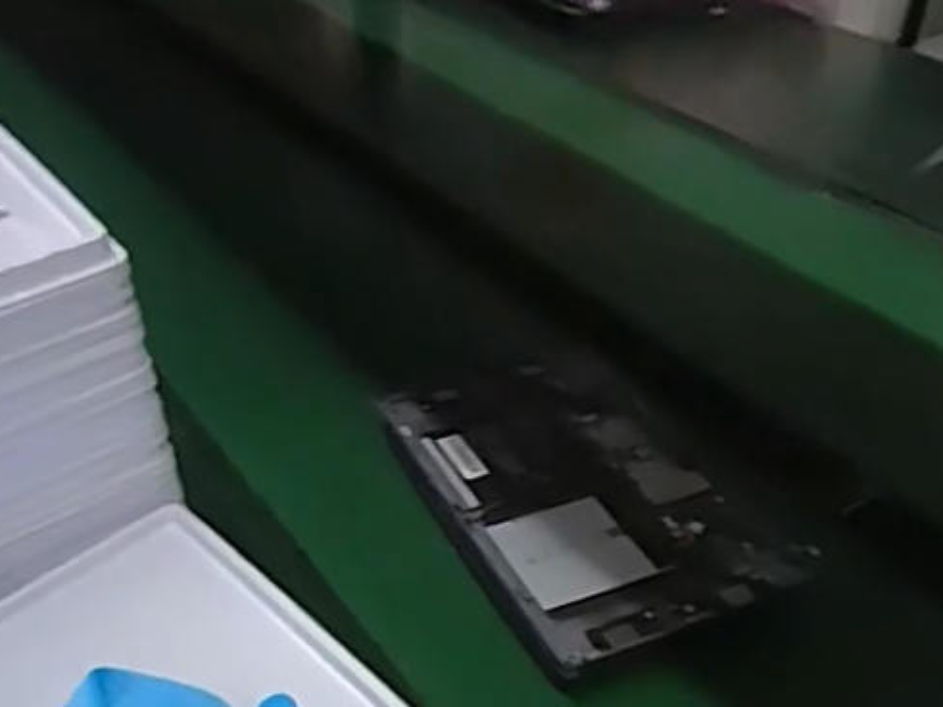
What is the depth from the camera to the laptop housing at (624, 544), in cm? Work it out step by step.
Edges: (378, 403), (817, 557)
Real span across the view: about 28.5 cm
Span in the image = sqrt((817 - 378)^2 + (557 - 403)^2) = 465 px
Focal length: about 1100 px
Distance from the camera = focal length * real span / span in the image = 1100 * 28.5 / 465 = 67.4 cm
